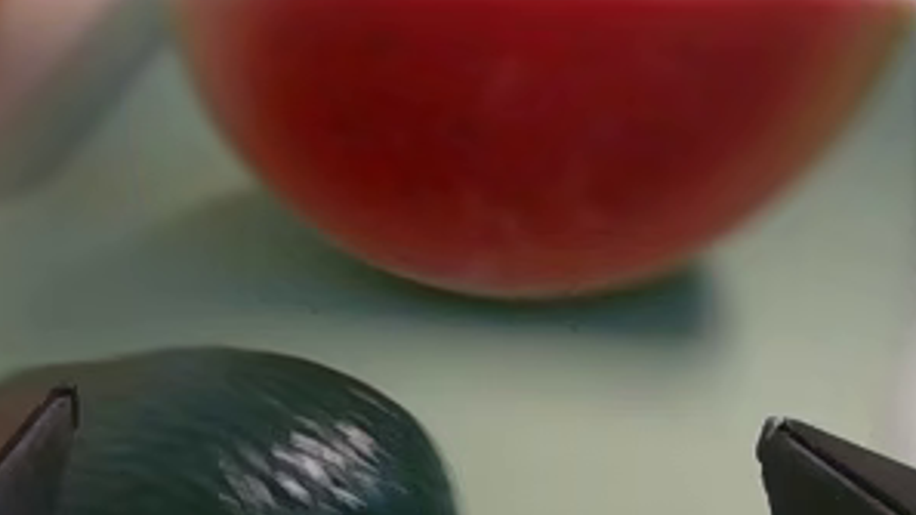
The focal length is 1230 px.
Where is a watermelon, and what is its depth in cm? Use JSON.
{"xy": [513, 143], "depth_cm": 20.5}
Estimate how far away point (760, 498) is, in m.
0.236
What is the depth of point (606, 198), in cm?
21.5
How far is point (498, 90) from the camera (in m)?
0.198
